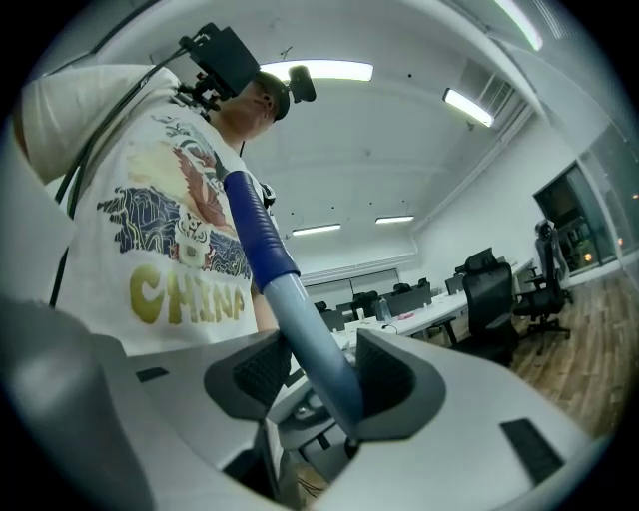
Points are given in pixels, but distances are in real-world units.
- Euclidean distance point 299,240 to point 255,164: 10.6 feet
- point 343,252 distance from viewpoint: 17.8 feet
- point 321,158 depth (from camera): 9.0 feet
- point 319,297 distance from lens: 17.2 feet
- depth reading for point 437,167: 10.2 feet
